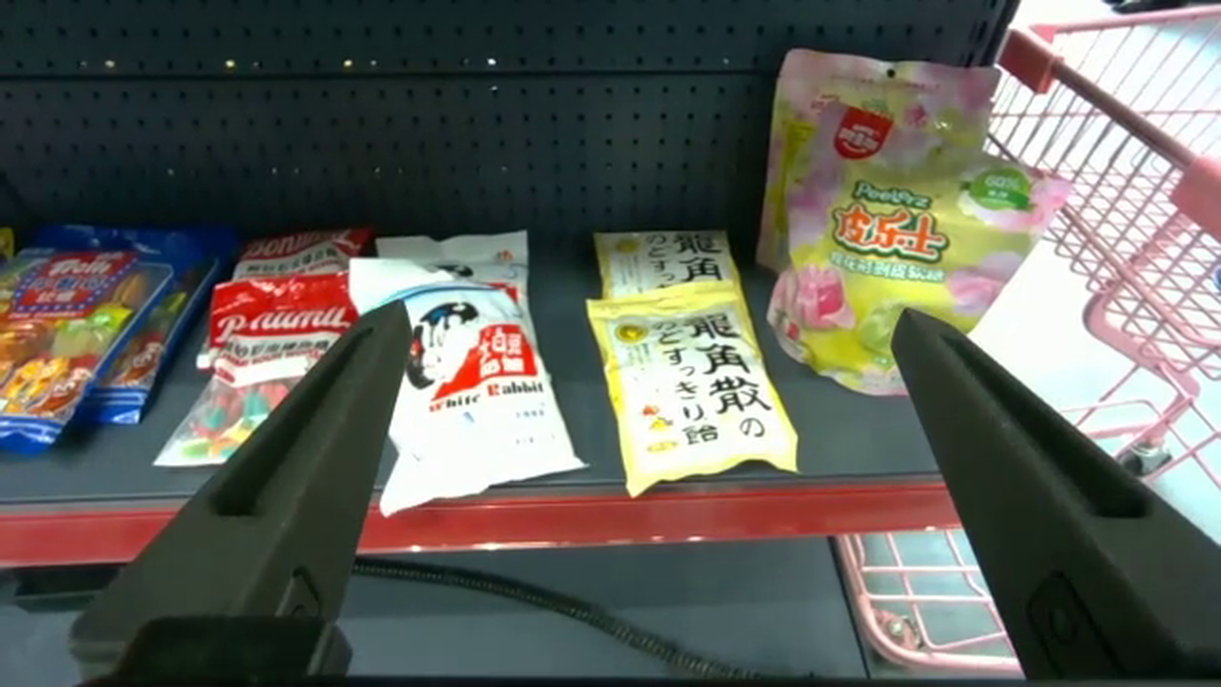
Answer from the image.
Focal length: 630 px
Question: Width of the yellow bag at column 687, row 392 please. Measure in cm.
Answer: Around 11.3 cm.

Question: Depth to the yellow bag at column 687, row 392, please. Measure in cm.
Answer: Around 44.7 cm.

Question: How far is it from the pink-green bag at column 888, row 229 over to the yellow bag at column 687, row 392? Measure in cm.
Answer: Around 17.2 cm.

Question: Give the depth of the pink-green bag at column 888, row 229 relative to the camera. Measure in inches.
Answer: Around 16.2 in.

